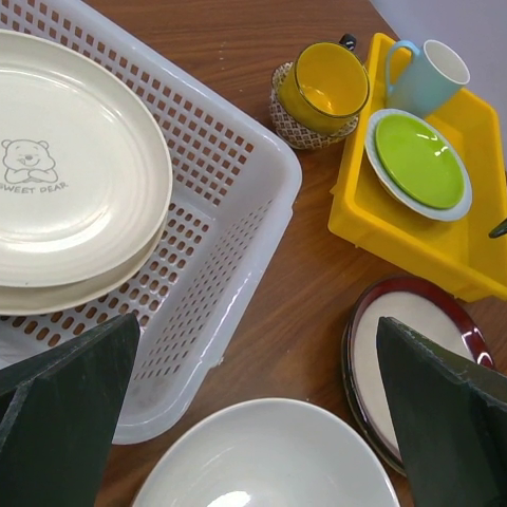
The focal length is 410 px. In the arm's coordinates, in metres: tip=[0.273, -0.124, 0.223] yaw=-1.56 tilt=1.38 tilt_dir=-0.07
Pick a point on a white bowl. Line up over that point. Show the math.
White bowl: at (273, 451)
Where the gripper would land: (188, 386)
Error right in the picture ≈ 0.076 m
Error up in the picture ≈ -0.027 m
Picture right, in the arm's axes = (cos(yaw), sin(yaw)) = (cos(-1.56), sin(-1.56)) = (0.011, -1.000)
Picture up, in the arm's axes = (-sin(yaw), cos(yaw)) = (1.000, 0.011)
Move = error right × picture right + error up × picture up = 0.076 × (0.011, -1.000) + (-0.027) × (1.000, 0.011) = (-0.026, -0.076) m
New position = tip + move = (0.273, -0.124) + (-0.026, -0.076) = (0.247, -0.200) m
Length of the move = √((-0.026)² + (-0.076)²) = 0.080 m
Lined up already (within 0.02 m)? 0.080 ≥ 0.02, so no
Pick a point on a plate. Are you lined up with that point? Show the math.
Plate: at (54, 185)
Where the gripper would land: (188, 386)
Error right in the picture ≈ -0.105 m
Error up in the picture ≈ 0.142 m
Picture right, in the arm's axes = (cos(yaw), sin(yaw)) = (cos(-1.56), sin(-1.56)) = (0.011, -1.000)
Picture up, in the arm's axes = (-sin(yaw), cos(yaw)) = (1.000, 0.011)
Move = error right × picture right + error up × picture up = -0.105 × (0.011, -1.000) + 0.142 × (1.000, 0.011) = (0.141, 0.107) m
New position = tip + move = (0.273, -0.124) + (0.141, 0.107) = (0.414, -0.017) m
Length of the move = √(0.141² + 0.107²) = 0.177 m
Lined up (within 0.02 m)? 0.177 ≥ 0.02, so no
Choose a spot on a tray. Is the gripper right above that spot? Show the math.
Tray: at (388, 238)
Where the gripper would land: (188, 386)
Error right in the picture ≈ 0.206 m
Error up in the picture ≈ 0.182 m
Picture right, in the arm's axes = (cos(yaw), sin(yaw)) = (cos(-1.56), sin(-1.56)) = (0.011, -1.000)
Picture up, in the arm's axes = (-sin(yaw), cos(yaw)) = (1.000, 0.011)
Move = error right × picture right + error up × picture up = 0.206 × (0.011, -1.000) + 0.182 × (1.000, 0.011) = (0.184, -0.204) m
New position = tip + move = (0.273, -0.124) + (0.184, -0.204) = (0.457, -0.328) m
Length of the move = √(0.184² + (-0.204)²) = 0.275 m
Lined up (within 0.02 m)? 0.275 ≥ 0.02, so no
